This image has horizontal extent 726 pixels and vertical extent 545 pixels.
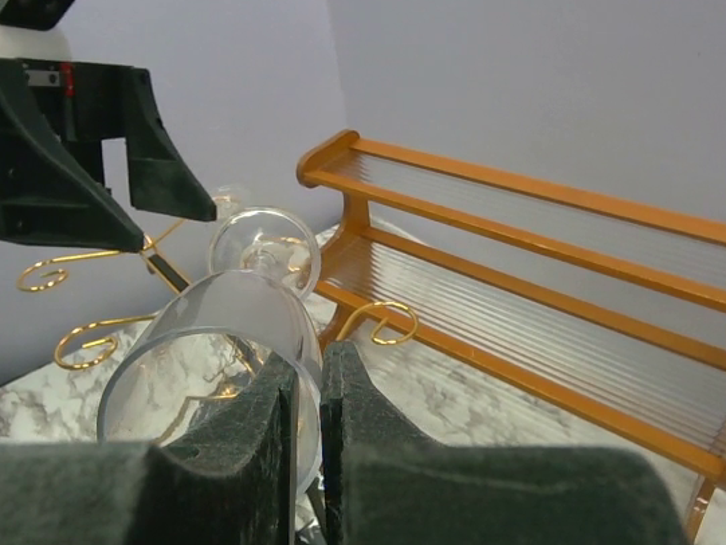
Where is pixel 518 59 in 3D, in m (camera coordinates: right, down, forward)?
(0.183, -0.251, 0.632)

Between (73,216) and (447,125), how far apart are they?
1.977 feet

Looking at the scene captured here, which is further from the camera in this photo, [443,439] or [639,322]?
[443,439]

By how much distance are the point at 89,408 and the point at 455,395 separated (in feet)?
1.74

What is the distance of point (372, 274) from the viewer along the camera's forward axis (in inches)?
27.93

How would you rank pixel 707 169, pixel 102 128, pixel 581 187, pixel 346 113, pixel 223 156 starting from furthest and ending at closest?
pixel 346 113 → pixel 223 156 → pixel 581 187 → pixel 707 169 → pixel 102 128

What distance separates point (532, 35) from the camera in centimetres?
60.3

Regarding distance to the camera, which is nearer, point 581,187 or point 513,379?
point 513,379

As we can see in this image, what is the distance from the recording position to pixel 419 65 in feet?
2.55

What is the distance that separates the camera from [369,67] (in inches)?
34.64

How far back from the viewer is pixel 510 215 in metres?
0.56

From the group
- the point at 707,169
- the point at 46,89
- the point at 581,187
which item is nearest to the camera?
the point at 46,89

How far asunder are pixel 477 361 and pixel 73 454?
53.5 cm

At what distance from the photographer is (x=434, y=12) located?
2.323ft

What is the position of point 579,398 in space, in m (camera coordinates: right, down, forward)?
(0.203, 0.118, 0.502)

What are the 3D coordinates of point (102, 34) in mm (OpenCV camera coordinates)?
(-357, -327, 709)

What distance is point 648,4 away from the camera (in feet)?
1.60

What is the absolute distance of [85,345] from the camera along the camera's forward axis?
0.83m

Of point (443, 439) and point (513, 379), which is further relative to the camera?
point (443, 439)

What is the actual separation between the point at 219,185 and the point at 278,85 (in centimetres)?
19.9

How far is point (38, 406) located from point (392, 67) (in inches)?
29.56

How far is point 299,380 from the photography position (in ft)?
0.37

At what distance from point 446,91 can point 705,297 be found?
47.3cm
